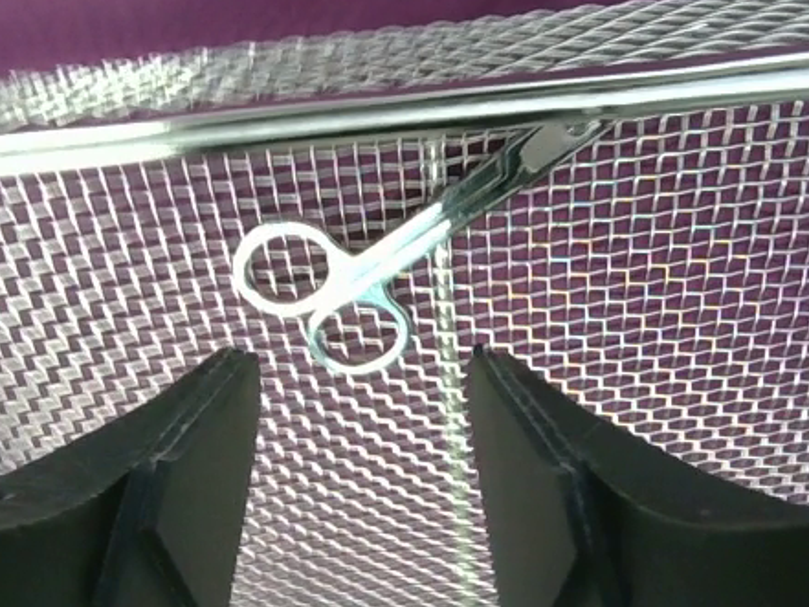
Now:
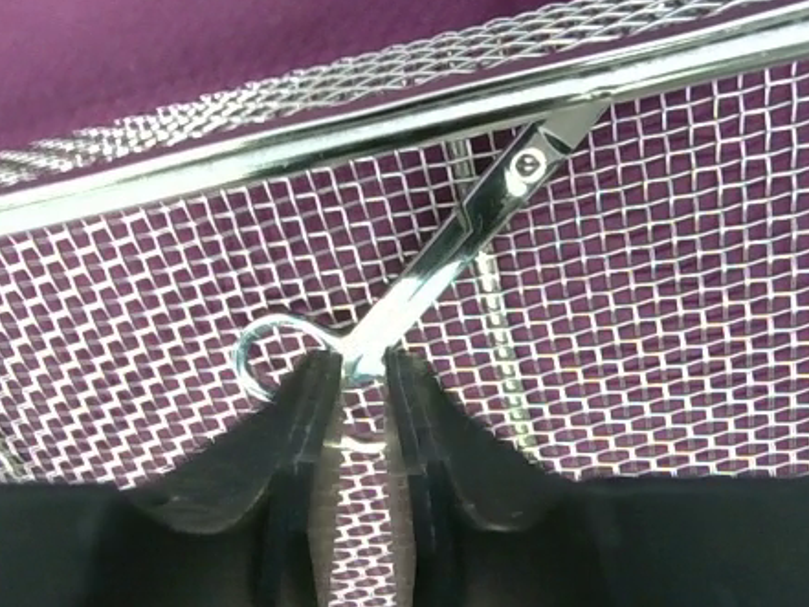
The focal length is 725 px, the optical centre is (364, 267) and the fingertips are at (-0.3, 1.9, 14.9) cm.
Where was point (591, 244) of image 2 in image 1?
[557, 247]
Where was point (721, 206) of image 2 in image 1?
[674, 227]
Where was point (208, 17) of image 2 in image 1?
out of view
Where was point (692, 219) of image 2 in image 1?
[648, 235]
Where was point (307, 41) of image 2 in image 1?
[306, 11]
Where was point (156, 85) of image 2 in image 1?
[148, 34]
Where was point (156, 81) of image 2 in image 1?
[149, 30]
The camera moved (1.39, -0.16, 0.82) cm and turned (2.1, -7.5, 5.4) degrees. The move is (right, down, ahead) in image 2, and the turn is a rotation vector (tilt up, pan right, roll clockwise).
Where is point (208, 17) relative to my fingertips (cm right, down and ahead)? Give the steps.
In image 1: out of view, so can't triangulate
Estimated depth ≈ 14.9 cm
Right of the camera = (x - centre x) · depth / focal length = (208 - 364) · 14.9 / 725 = -3.2 cm
Down from the camera = (y - centre y) · depth / focal length = (17 - 267) · 14.9 / 725 = -5.1 cm
From the fingertips = (right, down, depth) - fingertips = (-3.2, -5.1, 14.9) - (-0.3, 1.9, 14.9) = (-2.9, -7.0, 0.0) cm
Between the fingers? no
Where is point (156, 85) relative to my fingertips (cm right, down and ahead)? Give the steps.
In image 1: (148, 34)
Lens distortion: small
Corrected for the turn = (148, 34) rotated by (-2.1, 7.5, -5.4) degrees = (231, 86)
Shift in x = 231 - 156 = 75 px
Pixels from centre = 231 - 364 = -133 px
Depth = (focal length · move right - pixels from centre · move ahead) / shift = (725 · 1.39 - (-133) · 0.82) / 75 = (1007.75 - (-109.06)) / 75 = 1116.81 / 75 = 14.9 cm
Right of the camera = (x - centre x) · depth / focal length = (156 - 364) · 14.9 / 725 = -4.3 cm
Down from the camera = (y - centre y) · depth / focal length = (85 - 267) · 14.9 / 725 = -3.7 cm
From the fingertips = (right, down, depth) - fingertips = (-4.3, -3.7, 14.9) - (-0.3, 1.9, 14.9) = (-4.0, -5.6, 0.0) cm
Between the fingers? no
